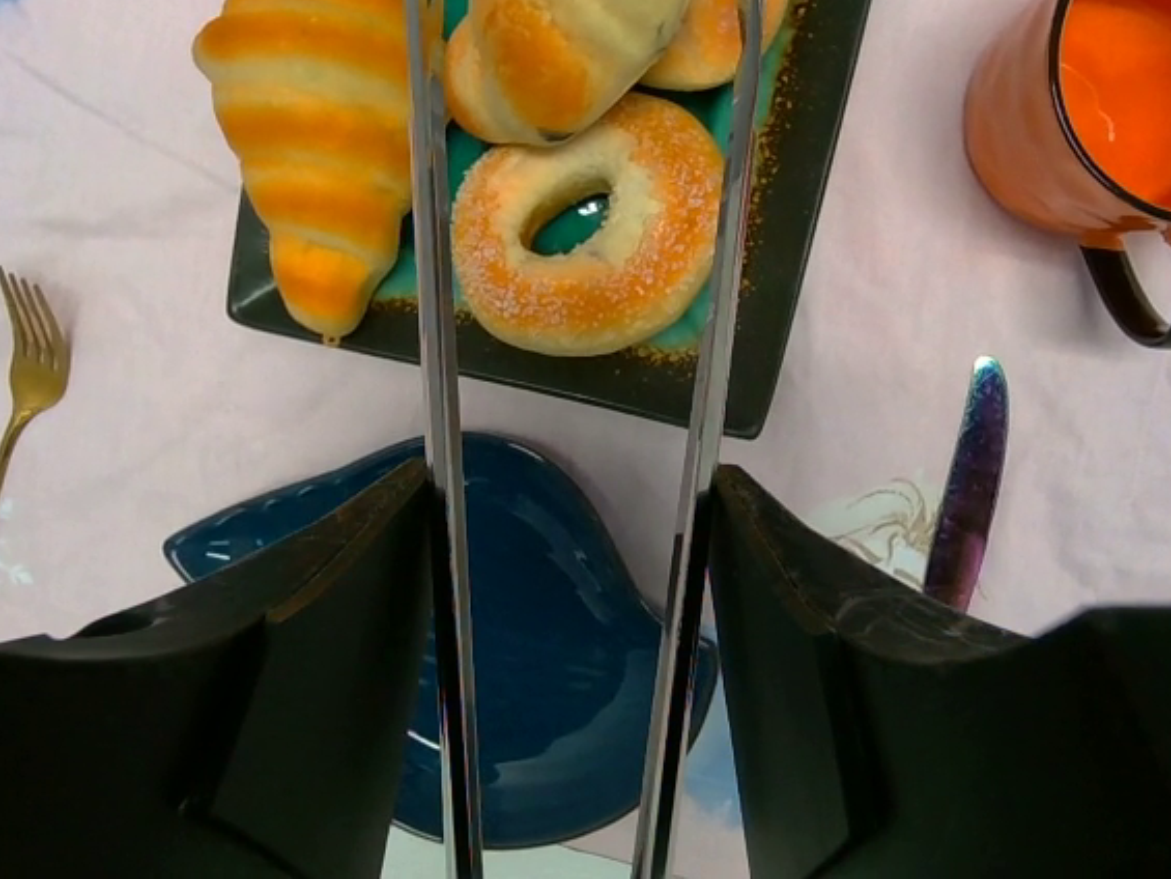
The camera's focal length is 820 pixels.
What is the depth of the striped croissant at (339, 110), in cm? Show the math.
Physical size ≈ 6.3 cm
Endpoints: (216, 118), (408, 107)
Size in the image = √((408 - 216)² + (118 - 107)²) = 192 px
Depth = focal length × physical size / size in the image = 820 × 6.3 / 192 = 26.9 cm
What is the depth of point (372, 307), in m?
0.31
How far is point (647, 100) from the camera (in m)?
0.27
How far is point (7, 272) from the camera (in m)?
0.34
